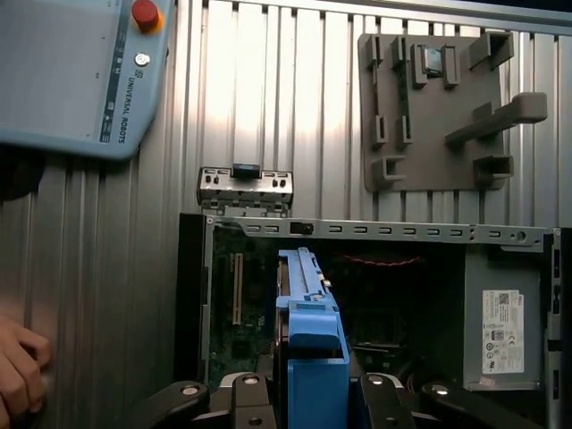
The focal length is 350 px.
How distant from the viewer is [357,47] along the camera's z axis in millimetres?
488

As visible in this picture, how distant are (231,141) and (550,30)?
50.3 centimetres

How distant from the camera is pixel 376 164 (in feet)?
1.52

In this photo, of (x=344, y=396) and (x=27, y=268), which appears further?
(x=27, y=268)

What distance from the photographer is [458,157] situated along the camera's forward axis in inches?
19.40

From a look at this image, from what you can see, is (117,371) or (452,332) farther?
(117,371)

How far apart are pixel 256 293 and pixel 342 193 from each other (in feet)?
0.57

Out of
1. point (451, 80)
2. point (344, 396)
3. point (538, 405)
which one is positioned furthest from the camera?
point (451, 80)

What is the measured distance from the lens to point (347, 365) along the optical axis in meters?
0.12

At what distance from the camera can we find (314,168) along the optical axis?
47.6 cm

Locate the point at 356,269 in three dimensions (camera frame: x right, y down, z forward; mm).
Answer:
(91, 65, 461)

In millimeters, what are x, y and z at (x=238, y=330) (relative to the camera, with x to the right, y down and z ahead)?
(-60, 139, 442)

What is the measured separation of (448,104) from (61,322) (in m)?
0.59

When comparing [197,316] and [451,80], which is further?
[451,80]

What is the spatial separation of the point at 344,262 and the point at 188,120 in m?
0.27

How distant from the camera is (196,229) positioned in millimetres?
287

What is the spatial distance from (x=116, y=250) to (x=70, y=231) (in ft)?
0.20

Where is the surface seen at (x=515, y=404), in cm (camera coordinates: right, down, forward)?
(21.8, 17.6, 33.3)

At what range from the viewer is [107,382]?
0.44 meters

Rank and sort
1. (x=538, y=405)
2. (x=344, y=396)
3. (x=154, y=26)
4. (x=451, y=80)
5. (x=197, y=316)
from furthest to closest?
1. (x=451, y=80)
2. (x=154, y=26)
3. (x=538, y=405)
4. (x=197, y=316)
5. (x=344, y=396)

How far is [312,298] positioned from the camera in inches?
5.59

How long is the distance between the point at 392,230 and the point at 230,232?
215 mm

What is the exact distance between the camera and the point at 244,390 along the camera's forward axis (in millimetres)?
104
